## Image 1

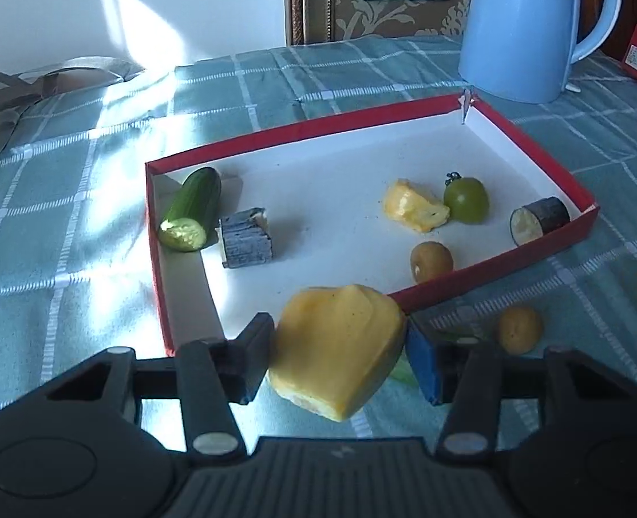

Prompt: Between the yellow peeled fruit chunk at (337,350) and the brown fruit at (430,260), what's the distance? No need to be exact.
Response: 139 mm

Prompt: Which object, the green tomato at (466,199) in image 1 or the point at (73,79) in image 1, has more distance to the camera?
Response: the point at (73,79) in image 1

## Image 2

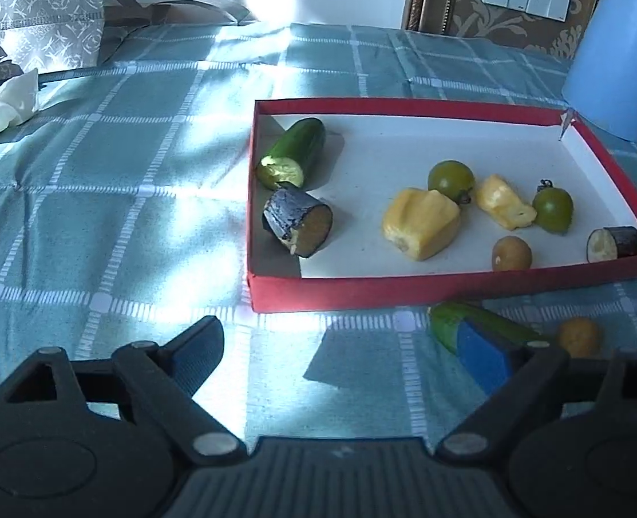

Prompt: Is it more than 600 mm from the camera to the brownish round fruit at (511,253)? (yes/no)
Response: no

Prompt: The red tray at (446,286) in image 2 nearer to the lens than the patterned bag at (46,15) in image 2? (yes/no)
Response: yes

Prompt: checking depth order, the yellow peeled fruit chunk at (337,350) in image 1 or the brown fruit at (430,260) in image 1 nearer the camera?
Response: the yellow peeled fruit chunk

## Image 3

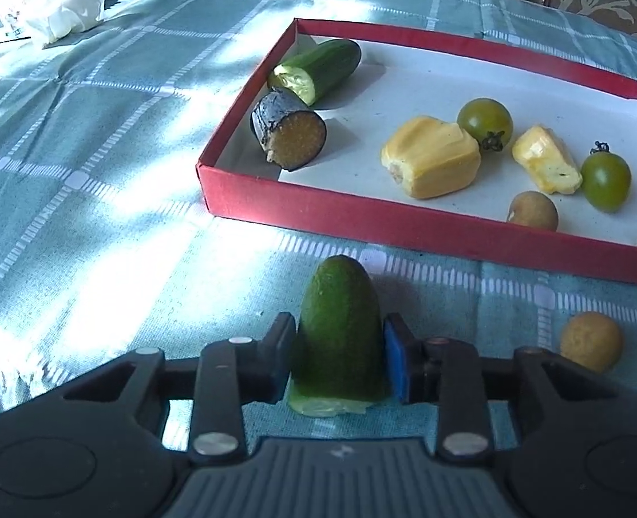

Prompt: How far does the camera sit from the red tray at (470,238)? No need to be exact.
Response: 186 mm

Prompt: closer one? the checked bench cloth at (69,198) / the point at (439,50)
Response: the checked bench cloth at (69,198)

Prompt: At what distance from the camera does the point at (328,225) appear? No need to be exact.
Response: 201 mm

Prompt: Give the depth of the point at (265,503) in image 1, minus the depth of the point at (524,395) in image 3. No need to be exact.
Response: -31 mm

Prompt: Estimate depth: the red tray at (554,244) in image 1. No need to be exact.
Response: 274 mm

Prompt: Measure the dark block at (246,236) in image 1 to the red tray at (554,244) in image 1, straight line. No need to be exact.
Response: 215 mm

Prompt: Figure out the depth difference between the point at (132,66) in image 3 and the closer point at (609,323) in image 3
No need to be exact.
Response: 161 mm

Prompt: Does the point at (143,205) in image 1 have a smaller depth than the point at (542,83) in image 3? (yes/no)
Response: no

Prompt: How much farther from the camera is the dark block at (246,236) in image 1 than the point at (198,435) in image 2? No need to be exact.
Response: 197 mm

